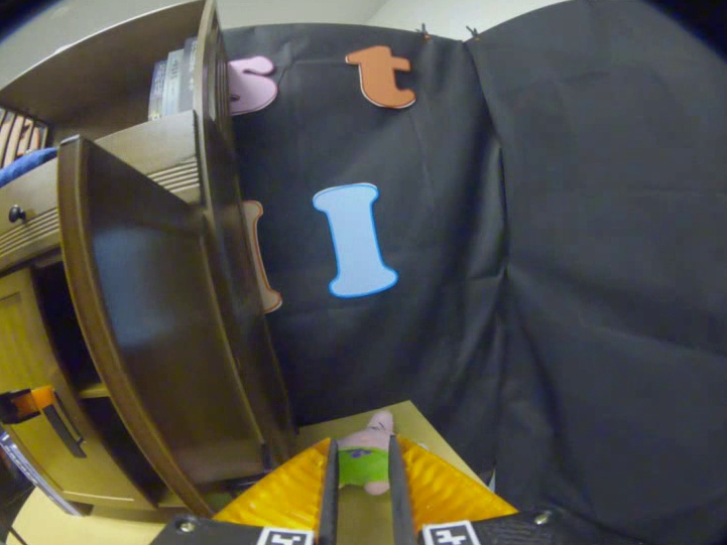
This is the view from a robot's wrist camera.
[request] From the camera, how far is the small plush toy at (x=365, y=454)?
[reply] 18.3 in.
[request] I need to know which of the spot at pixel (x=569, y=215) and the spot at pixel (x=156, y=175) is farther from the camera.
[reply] The spot at pixel (x=569, y=215).
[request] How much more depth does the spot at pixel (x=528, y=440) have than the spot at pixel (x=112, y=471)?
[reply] 21.3 in.
